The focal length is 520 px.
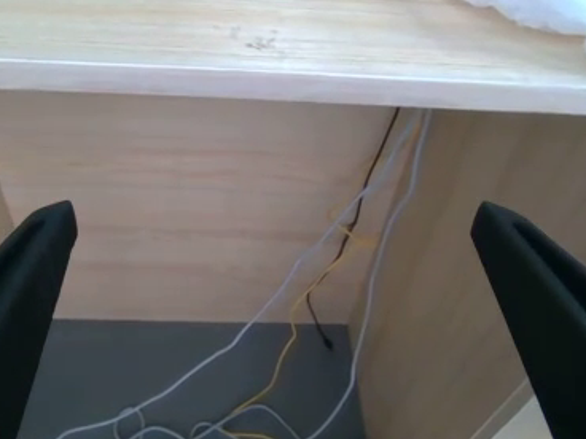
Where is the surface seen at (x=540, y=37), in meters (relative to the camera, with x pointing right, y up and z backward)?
(0.163, 0.120, -0.370)

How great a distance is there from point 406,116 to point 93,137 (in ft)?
1.75

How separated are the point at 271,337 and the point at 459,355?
57.1 cm

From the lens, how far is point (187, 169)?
0.95 meters

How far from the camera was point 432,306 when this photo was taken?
852mm

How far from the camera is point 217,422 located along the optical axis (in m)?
1.11

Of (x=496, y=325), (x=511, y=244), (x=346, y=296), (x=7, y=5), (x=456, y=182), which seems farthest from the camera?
(x=346, y=296)

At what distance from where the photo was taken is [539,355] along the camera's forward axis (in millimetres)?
110

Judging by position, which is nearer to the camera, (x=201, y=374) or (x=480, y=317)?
(x=480, y=317)

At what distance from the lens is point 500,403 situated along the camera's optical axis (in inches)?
26.04

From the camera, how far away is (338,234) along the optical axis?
3.589ft

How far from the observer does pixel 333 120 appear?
90.1cm

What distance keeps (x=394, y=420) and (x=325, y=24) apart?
2.744 feet

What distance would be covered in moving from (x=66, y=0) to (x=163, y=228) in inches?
29.14

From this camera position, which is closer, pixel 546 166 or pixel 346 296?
pixel 546 166

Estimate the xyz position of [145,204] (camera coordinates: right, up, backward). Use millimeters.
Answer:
(-287, 28, -998)

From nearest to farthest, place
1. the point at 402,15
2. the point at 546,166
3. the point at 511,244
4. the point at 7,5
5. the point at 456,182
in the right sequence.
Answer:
the point at 511,244 → the point at 7,5 → the point at 402,15 → the point at 546,166 → the point at 456,182

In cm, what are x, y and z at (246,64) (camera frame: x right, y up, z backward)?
(-2.7, 8.8, -30.0)

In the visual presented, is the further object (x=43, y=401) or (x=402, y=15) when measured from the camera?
(x=43, y=401)

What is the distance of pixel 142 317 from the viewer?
124.3cm

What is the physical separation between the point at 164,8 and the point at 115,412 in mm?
977

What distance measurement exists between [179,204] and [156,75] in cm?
73.4

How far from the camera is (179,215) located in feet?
3.36
